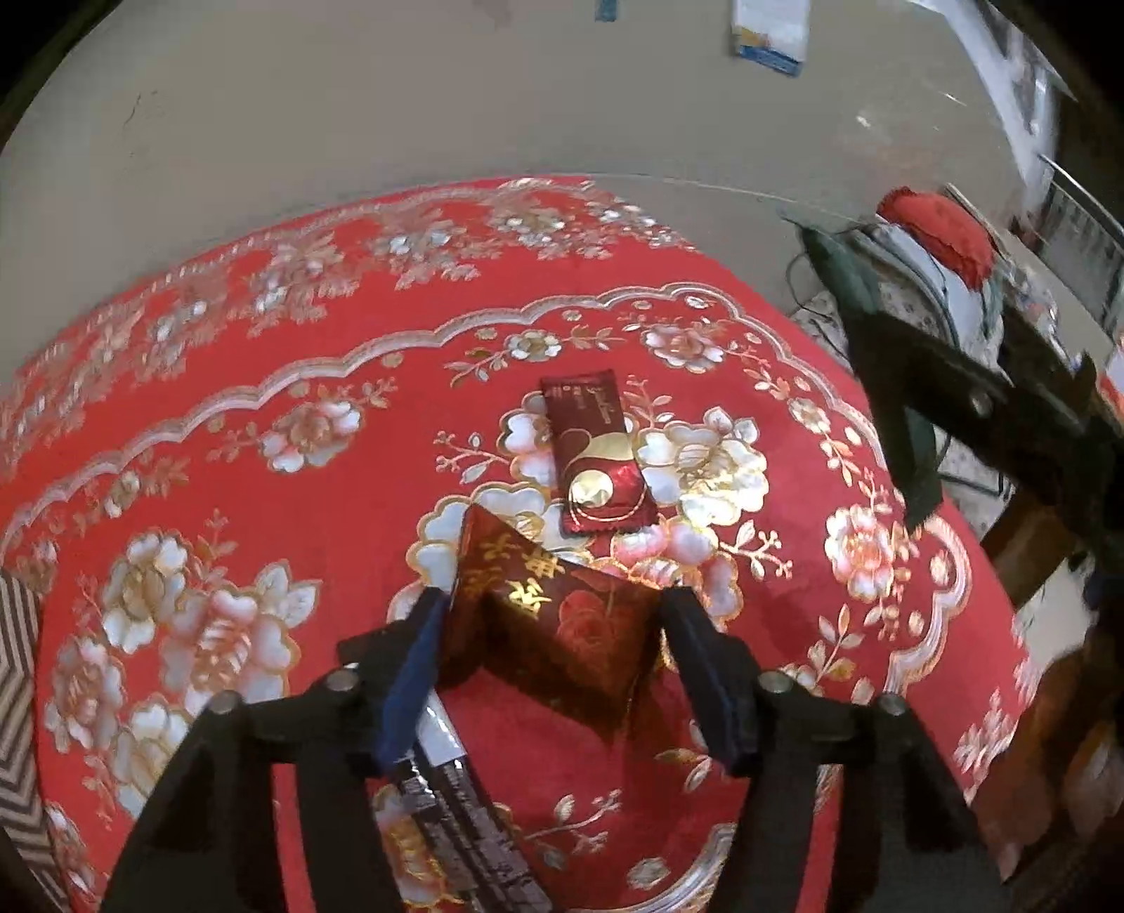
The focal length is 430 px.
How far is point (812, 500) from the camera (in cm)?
17.2
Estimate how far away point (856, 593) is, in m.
0.146
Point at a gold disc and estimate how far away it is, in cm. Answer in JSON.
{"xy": [590, 488], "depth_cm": 15.4}
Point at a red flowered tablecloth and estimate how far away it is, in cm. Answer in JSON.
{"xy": [211, 421], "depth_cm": 16.7}
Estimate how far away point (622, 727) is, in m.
0.114
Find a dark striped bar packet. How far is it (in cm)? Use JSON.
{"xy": [465, 816], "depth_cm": 8.8}
